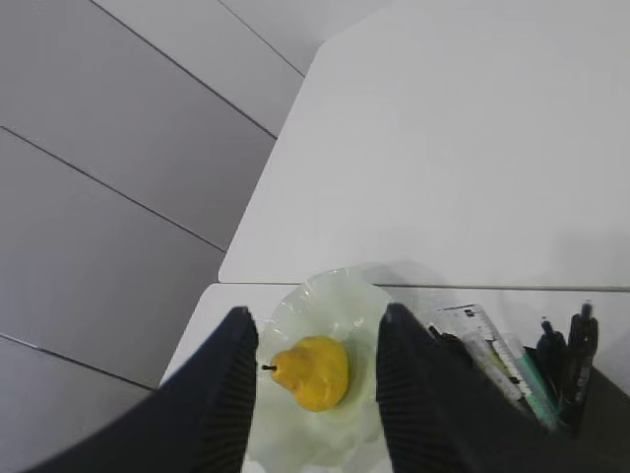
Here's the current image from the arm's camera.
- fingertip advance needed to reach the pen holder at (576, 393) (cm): 8.6
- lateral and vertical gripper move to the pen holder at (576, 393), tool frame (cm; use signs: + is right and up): +13.6, -11.1
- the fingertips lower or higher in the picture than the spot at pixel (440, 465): higher
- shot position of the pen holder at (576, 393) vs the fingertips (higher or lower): lower
